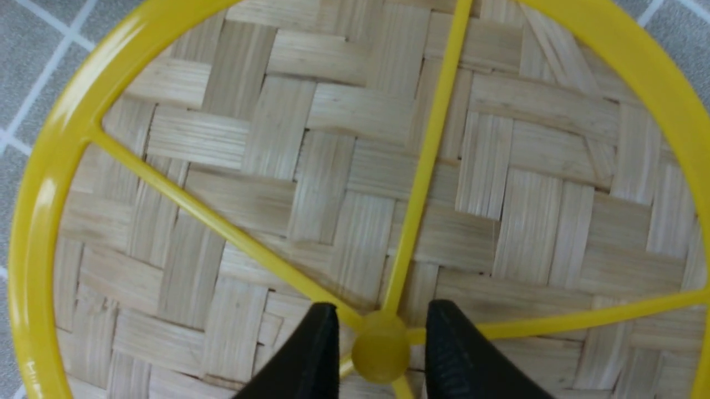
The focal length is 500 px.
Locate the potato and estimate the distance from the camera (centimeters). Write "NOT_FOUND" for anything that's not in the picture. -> NOT_FOUND
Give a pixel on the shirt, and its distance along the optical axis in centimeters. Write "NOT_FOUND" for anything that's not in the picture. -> NOT_FOUND
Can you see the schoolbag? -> No.
